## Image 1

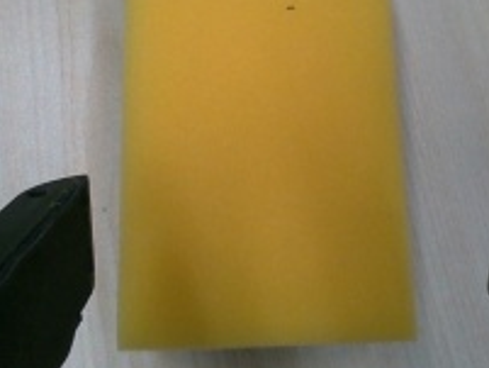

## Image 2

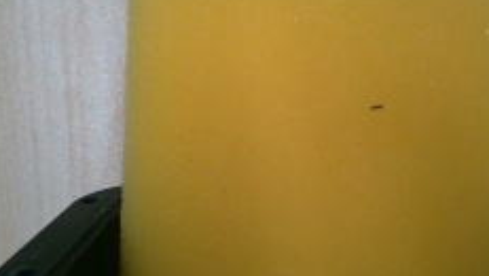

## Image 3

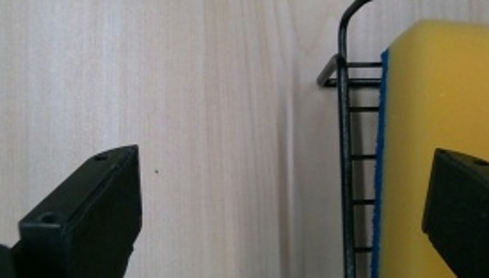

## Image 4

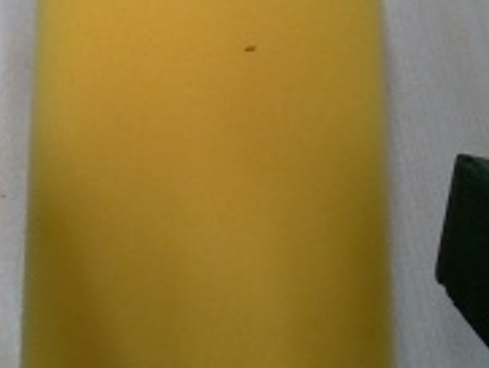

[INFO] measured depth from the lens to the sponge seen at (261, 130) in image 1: 130 mm.
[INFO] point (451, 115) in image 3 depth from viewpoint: 116 mm.
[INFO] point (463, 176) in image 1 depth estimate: 167 mm.
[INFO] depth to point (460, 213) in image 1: 165 mm.
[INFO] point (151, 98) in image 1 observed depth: 130 mm.
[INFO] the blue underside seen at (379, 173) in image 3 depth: 141 mm.
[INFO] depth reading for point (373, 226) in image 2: 60 mm.
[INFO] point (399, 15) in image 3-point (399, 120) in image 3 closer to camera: Point (399, 120) in image 3.
